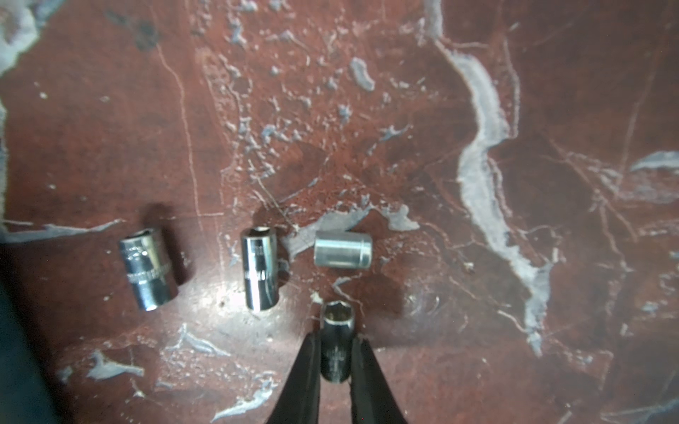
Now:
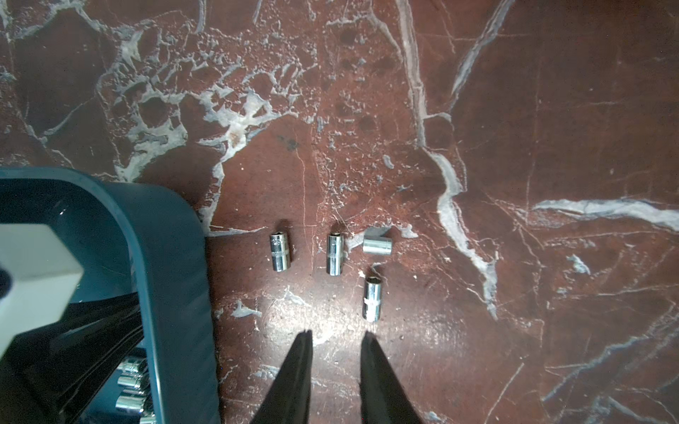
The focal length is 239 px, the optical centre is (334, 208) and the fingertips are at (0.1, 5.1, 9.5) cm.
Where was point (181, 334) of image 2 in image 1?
out of view
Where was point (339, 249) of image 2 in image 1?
[270, 259]
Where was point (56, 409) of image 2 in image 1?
out of view
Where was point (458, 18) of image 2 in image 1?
out of view
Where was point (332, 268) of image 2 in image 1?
[255, 299]
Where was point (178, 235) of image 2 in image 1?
out of view
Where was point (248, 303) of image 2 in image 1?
[114, 356]
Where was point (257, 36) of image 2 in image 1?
out of view
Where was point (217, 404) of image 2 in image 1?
out of view
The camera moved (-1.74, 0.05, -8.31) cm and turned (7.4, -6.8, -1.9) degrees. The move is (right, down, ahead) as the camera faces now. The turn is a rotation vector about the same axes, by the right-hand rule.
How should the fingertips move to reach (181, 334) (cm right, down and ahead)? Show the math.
Match in image 1: out of view, so can't triangulate
Estimated depth ≈ 14.5 cm
Right of the camera ≈ -9.3 cm
Down from the camera ≈ 7.2 cm
Offset = (right, down, depth) − fingertips = (-9.3, 7.2, 14.5) − (0.1, 5.1, 9.5) = (-9.4, 2.1, 5.0) cm
Is that point where the fingertips would close? no
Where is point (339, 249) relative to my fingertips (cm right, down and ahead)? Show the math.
Match in image 1: (270, 259)
Lens distortion: small
Corrected for the turn = (270, 259) rotated by (-7.4, 6.8, 1.9) degrees = (296, 289)
Disparity in x = 296 − 339 = -43 px
Pixels from centre = 296 − 334 = -38 px
Depth = (focal length × move right − pixels from centre × move ahead) / disparity = (239 × (-1.74) − (-38) × (-8.31)) / (-43) = (-415.86 − 315.78) / (-43) = -731.64 / (-43) = 17.0 cm
Right of the camera ≈ 0.4 cm
Down from the camera ≈ 2.7 cm
Offset = (right, down, depth) − fingertips = (0.4, 2.7, 17.0) − (0.1, 5.1, 9.5) = (0.3, -2.4, 7.5) cm
Is that point where the fingertips would close? no
